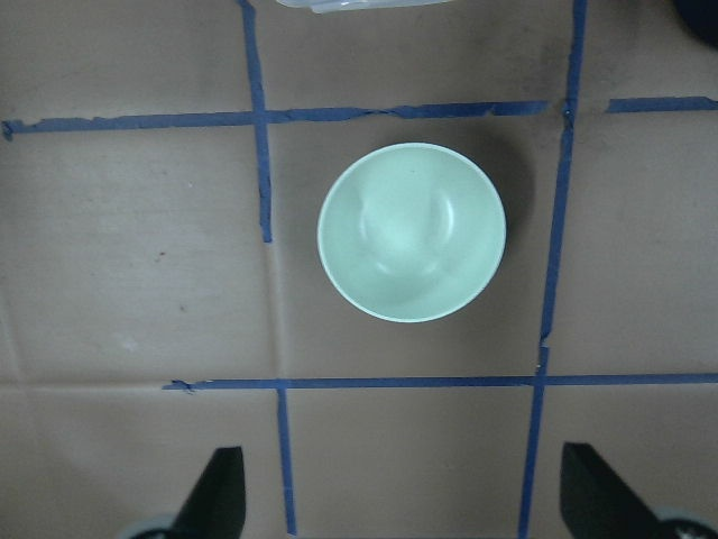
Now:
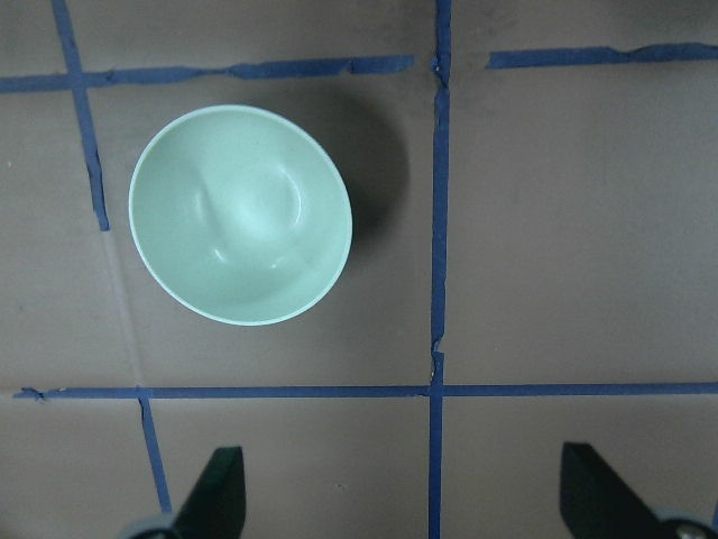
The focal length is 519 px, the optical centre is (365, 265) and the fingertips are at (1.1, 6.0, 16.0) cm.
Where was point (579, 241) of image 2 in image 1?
[671, 254]
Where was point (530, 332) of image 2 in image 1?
[624, 330]
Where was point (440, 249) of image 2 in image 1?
[555, 259]
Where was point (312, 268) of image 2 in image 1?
[456, 276]
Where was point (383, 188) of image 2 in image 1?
[512, 208]
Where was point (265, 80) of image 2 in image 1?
[421, 119]
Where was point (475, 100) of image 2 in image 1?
[594, 137]
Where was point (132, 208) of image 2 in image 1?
[321, 224]
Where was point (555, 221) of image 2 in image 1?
[653, 237]
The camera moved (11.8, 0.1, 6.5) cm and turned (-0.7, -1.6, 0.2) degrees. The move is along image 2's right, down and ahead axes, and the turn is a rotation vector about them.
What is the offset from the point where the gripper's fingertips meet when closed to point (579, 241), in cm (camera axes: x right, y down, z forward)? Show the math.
In image 1: (671, 254)
Lens distortion: small
Corrected for the turn = (671, 254) rotated by (0.7, 1.6, -0.2) degrees = (691, 246)
Disparity in x = 691 - 579 = 112 px
Pixels from centre = 691 - 365 = 326 px
Depth = (focal length * move right - pixels from centre * move ahead) / disparity = (519 * 11.8 - 326 * 6.5) / 112 = (6124.2 - 2119) / 112 = 4005.2 / 112 = 35.8 cm
Right of the camera = (x - centre x) * depth / focal length = (579 - 365) * 35.8 / 519 = 14.8 cm
Down from the camera = (y - centre y) * depth / focal length = (241 - 265) * 35.8 / 519 = -1.7 cm
Offset = (right, down, depth) - fingertips = (14.8, -1.7, 35.8) - (1.1, 6.0, 16.0) = (13.7, -7.7, 19.8) cm
Would the fingertips close on that exact spot? no
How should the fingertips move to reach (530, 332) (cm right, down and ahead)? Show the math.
In image 1: (624, 330)
Lens distortion: small
Corrected for the turn = (624, 330) rotated by (0.7, 1.6, -0.2) degrees = (642, 324)
Disparity in x = 642 - 530 = 112 px
Pixels from centre = 642 - 365 = 277 px
Depth = (focal length * move right - pixels from centre * move ahead) / disparity = (519 * 11.8 - 277 * 6.5) / 112 = (6124.2 - 1800.5) / 112 = 4323.7 / 112 = 38.6 cm
Right of the camera = (x - centre x) * depth / focal length = (530 - 365) * 38.6 / 519 = 12.3 cm
Down from the camera = (y - centre y) * depth / focal length = (332 - 265) * 38.6 / 519 = 5.0 cm
Offset = (right, down, depth) - fingertips = (12.3, 5.0, 38.6) - (1.1, 6.0, 16.0) = (11.2, -1.0, 22.6) cm
Would the fingertips close on that exact spot? no
